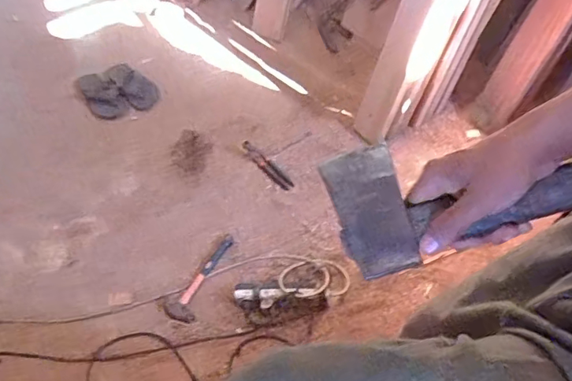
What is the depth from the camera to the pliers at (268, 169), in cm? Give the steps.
Edge pixels: (242, 142), (292, 189)
Physical size across the line of sight: about 21.0 cm
Size in the image = sqrt((292 - 242)^2 + (189 - 142)^2) = 69 px
Focal length: about 520 px
Distance from the camera = focal length * physical size / size in the image = 520 * 21.0 / 69 = 158.3 cm
